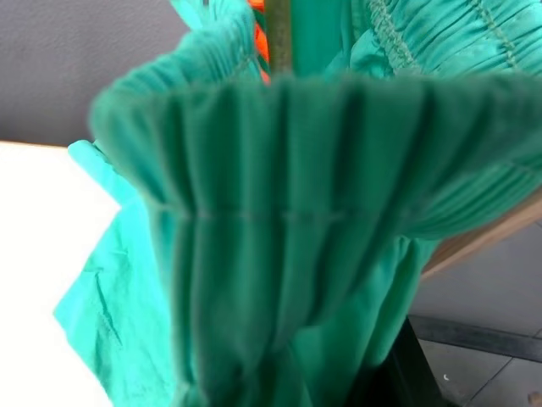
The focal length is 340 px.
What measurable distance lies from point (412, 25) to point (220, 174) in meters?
0.09

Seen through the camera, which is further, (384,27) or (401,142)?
(384,27)

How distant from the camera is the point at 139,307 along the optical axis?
12.6 cm

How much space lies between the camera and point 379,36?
0.12m

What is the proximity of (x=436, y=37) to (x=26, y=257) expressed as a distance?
1.303 feet

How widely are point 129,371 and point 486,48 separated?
156 millimetres

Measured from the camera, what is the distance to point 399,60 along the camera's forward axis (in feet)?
0.36

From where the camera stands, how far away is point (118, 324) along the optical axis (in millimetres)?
128

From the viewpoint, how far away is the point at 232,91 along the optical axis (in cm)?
4.9

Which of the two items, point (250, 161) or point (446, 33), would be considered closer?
point (250, 161)

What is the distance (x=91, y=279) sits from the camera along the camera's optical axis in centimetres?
12.9

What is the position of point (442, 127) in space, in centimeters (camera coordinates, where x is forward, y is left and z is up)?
(5.2, -2.7, 1.2)

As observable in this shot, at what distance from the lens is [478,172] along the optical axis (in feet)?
0.20

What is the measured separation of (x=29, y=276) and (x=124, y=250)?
27.9cm

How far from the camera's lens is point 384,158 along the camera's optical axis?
5.4cm

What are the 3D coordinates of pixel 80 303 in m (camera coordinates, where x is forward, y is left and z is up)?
(0.128, 0.072, -0.038)

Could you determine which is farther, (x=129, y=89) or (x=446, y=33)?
(x=446, y=33)

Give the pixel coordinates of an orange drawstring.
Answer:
(258,38)
